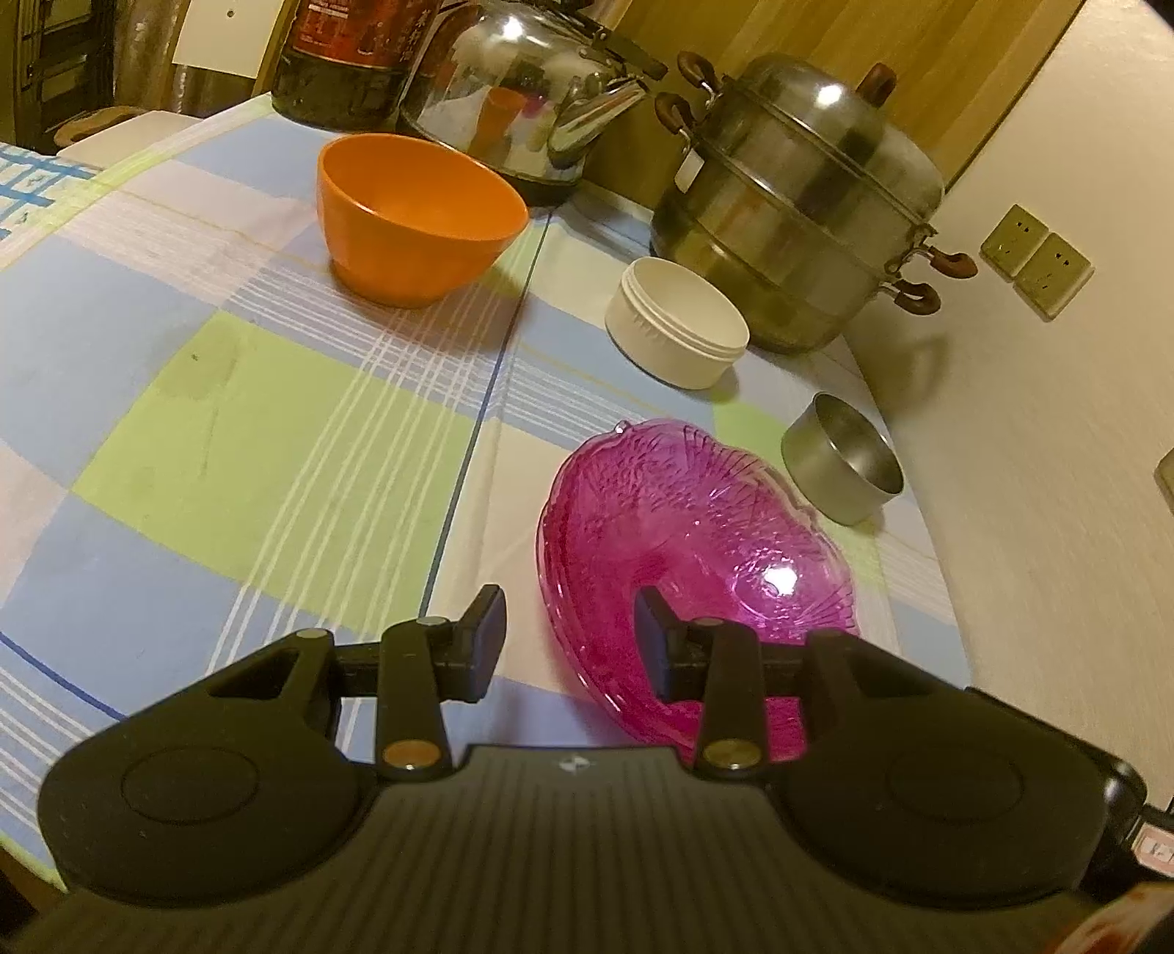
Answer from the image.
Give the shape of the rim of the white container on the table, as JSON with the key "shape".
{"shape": "round"}
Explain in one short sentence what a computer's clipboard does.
It temporarily holds copied or cut data so you can paste it elsewhere.
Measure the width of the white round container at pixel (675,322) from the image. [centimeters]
about 10.8 centimetres
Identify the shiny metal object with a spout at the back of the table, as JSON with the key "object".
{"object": "kettle"}
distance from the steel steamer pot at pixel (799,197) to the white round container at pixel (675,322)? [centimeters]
about 19.4 centimetres
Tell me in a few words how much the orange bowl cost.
Can't tell from the photo.
